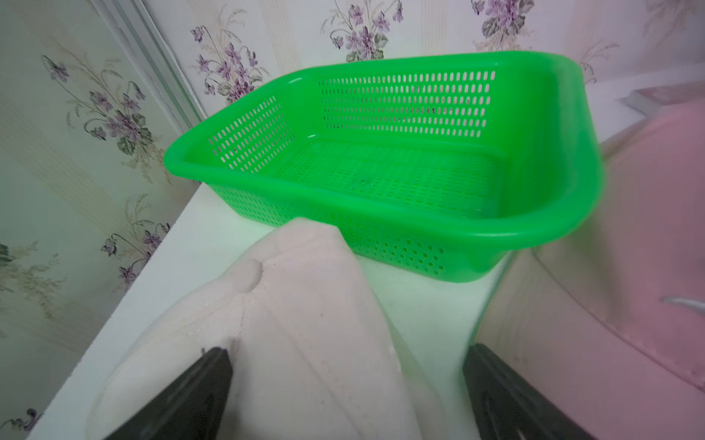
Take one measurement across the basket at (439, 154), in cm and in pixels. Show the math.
Physical size ≈ 26.9 cm
Opposite edges: (210, 186), (599, 158)
Size in pixels = √((599 - 210)² + (186 - 158)²) = 390 px
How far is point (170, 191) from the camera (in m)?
0.413
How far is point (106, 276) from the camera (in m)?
0.306
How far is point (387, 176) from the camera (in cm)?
31.3
